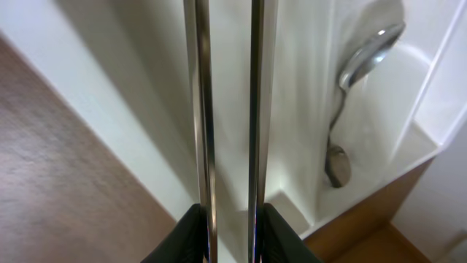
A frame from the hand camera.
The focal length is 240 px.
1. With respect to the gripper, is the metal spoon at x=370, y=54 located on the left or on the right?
I'd say right.
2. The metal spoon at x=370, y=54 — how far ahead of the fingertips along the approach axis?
Estimated 4.8 inches.
